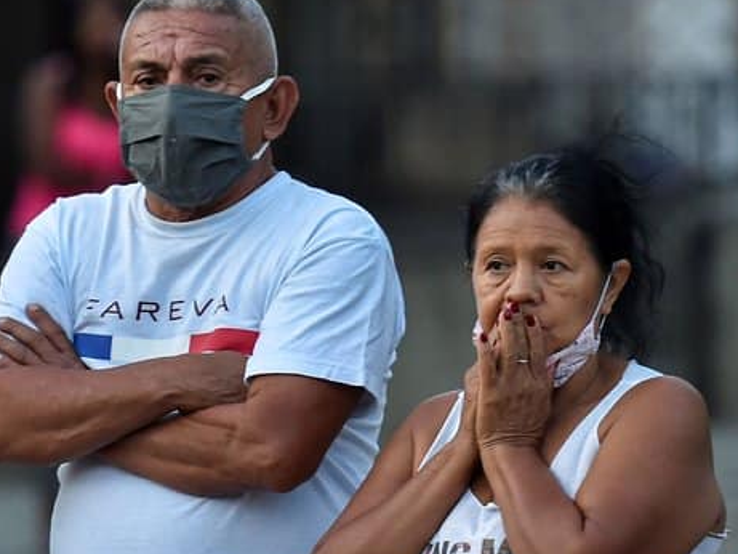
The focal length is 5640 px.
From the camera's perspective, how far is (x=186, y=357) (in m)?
9.10

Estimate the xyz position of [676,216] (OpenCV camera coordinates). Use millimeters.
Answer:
(1861, -363, 34209)

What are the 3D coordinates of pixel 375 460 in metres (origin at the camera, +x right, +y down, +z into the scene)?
(0.01, 0.29, 8.98)

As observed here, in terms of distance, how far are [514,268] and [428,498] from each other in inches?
14.6

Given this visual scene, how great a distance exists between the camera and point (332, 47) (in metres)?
36.8

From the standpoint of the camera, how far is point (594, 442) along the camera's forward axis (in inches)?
327

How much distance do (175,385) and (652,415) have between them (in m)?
1.03

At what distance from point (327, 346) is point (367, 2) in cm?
2855

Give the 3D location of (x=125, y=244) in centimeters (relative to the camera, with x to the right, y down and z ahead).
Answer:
(-41, -5, 943)

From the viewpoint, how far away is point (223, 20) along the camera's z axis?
370 inches

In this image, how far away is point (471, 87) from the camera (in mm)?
35436

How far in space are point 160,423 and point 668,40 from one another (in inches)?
1243

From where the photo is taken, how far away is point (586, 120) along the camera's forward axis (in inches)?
1423

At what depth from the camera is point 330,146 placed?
33.9 m

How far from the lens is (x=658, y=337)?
29.2 feet

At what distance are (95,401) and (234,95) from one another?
0.60 metres

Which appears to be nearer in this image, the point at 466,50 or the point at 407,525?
the point at 407,525

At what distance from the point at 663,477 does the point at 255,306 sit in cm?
126

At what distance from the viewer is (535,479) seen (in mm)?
8123

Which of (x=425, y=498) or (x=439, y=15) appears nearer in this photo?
(x=425, y=498)

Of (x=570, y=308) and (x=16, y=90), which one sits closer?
(x=570, y=308)
